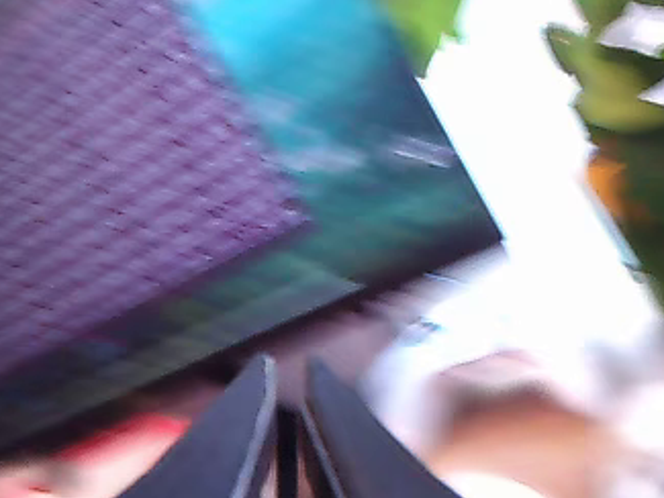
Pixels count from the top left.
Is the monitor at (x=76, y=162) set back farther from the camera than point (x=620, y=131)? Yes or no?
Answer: yes
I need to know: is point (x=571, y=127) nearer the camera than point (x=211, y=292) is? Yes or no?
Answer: yes
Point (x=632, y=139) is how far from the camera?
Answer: 17.4 inches
